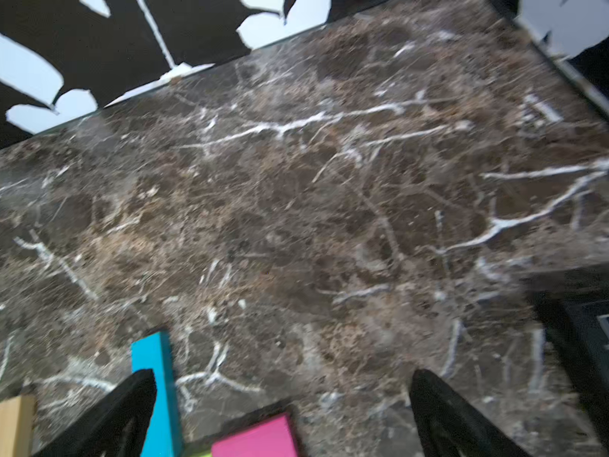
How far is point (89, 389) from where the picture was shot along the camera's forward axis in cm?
21.6

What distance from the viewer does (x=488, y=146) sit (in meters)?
0.271

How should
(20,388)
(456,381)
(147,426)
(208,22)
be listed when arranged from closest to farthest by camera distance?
1. (147,426)
2. (456,381)
3. (20,388)
4. (208,22)

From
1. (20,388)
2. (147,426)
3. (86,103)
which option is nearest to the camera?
(147,426)

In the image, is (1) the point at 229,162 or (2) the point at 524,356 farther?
(1) the point at 229,162

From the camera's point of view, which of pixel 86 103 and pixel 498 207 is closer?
pixel 498 207

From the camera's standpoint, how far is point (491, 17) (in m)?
0.341

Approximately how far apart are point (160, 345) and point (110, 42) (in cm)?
37.7

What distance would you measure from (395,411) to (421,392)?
5.06 inches

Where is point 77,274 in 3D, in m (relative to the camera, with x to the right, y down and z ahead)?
(-0.256, 0.048, 0.264)

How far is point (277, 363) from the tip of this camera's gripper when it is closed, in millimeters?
131

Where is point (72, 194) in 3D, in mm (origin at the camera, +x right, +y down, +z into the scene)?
(-307, -41, 311)

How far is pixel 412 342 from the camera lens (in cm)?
21.0

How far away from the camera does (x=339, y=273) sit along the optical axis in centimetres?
23.6

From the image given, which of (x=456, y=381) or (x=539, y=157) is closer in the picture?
(x=456, y=381)

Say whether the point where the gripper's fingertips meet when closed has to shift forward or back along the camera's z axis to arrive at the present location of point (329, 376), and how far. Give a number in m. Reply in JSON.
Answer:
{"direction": "forward", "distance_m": 0.112}

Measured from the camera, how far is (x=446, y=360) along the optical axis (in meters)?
0.204

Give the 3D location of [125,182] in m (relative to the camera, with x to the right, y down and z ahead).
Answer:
(-0.229, -0.054, 0.308)

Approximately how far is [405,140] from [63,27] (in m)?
0.436

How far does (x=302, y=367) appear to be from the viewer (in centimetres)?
20.9

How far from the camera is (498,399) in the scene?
19.2cm

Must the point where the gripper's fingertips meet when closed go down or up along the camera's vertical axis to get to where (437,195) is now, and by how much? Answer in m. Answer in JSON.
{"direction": "up", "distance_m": 0.081}

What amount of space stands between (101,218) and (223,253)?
17.2 cm

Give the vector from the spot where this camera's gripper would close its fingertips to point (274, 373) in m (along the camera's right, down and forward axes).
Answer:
(-0.017, 0.059, 0.116)

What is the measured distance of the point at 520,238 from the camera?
0.234 metres

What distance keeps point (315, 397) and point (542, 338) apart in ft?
0.567

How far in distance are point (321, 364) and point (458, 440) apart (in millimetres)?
147
